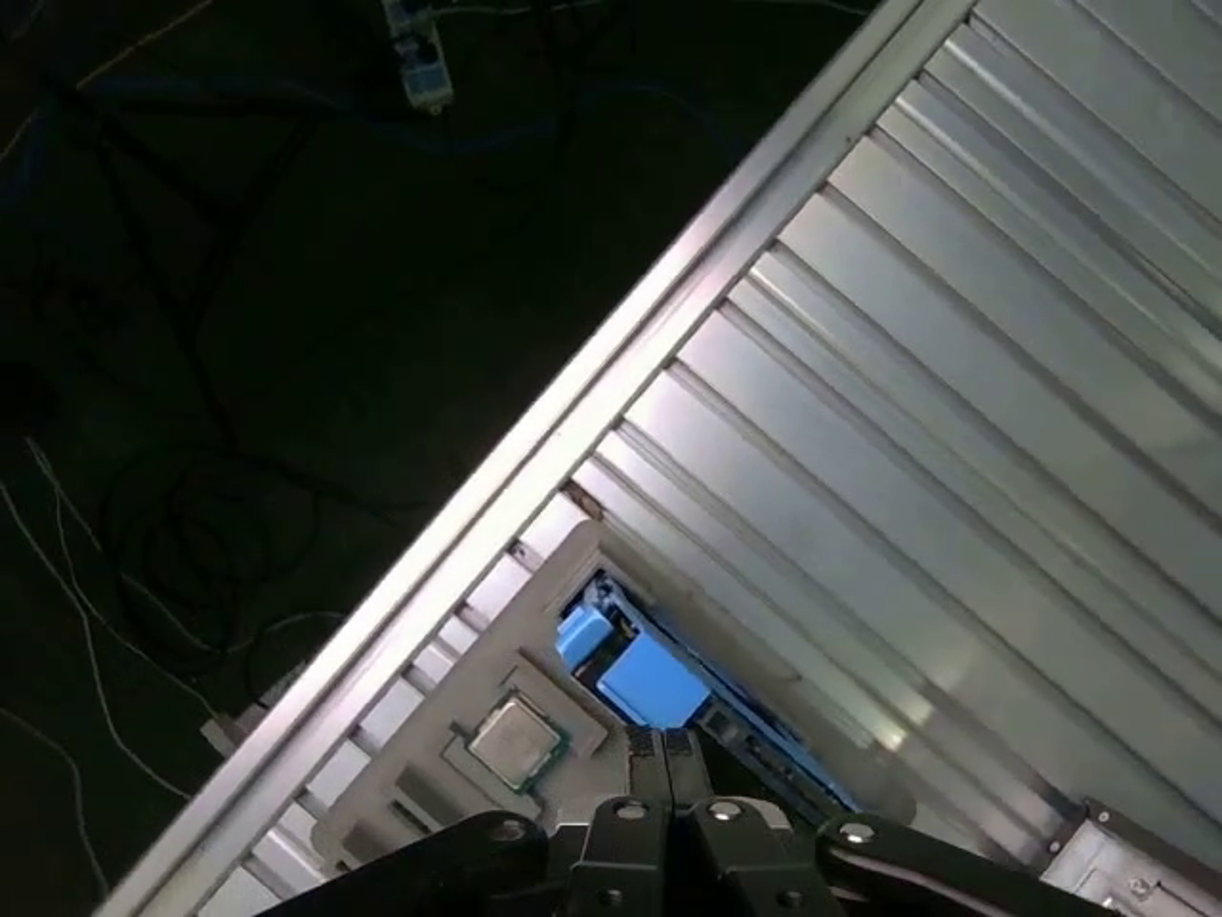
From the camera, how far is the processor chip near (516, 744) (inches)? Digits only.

13.7

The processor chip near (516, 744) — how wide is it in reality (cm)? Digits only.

3.6

